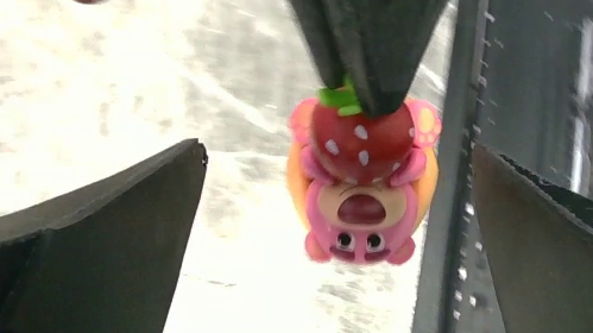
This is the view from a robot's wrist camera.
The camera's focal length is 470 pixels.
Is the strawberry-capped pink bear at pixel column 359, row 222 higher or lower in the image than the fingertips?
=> lower
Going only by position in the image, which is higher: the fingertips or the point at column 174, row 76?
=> the point at column 174, row 76
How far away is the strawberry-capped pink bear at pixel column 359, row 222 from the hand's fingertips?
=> roughly 0.023 meters
